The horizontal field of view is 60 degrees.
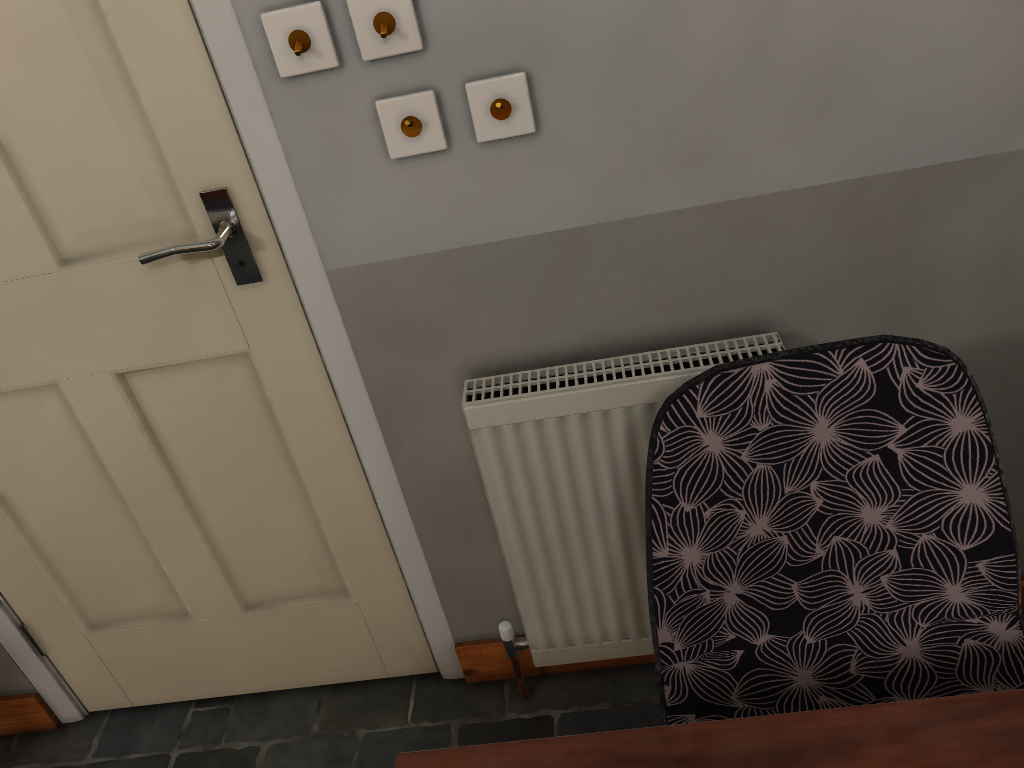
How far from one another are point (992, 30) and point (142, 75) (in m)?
1.079

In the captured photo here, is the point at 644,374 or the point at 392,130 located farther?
the point at 644,374

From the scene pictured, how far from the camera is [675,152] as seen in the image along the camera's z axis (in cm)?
117.7

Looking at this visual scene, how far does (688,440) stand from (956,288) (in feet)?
1.816

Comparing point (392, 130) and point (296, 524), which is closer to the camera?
point (392, 130)

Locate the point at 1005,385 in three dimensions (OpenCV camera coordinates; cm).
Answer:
(77.2, 0.2, 137.4)

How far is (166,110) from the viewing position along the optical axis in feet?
3.855

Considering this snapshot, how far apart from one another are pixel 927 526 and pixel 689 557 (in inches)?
11.38

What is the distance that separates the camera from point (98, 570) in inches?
65.63

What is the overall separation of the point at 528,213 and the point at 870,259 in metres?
0.495

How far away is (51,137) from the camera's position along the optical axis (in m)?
1.202

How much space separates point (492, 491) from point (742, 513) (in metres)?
0.449

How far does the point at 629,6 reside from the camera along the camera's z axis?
107.7 cm

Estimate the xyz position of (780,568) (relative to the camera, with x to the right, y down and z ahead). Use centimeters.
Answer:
(33.8, 23.2, 110.6)

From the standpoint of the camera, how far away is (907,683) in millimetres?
1080

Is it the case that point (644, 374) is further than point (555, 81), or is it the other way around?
point (644, 374)

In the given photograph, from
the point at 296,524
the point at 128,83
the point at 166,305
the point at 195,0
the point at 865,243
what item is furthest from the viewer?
the point at 296,524

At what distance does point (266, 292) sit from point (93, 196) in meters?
0.270

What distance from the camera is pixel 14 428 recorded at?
1.482 metres

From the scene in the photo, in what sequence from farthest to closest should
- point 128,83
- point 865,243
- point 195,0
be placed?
point 865,243, point 128,83, point 195,0

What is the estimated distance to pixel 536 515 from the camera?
4.640 ft

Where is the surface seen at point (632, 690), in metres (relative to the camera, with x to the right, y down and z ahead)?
(0.232, 0.589, 1.689)

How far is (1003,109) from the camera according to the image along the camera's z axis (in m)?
1.138
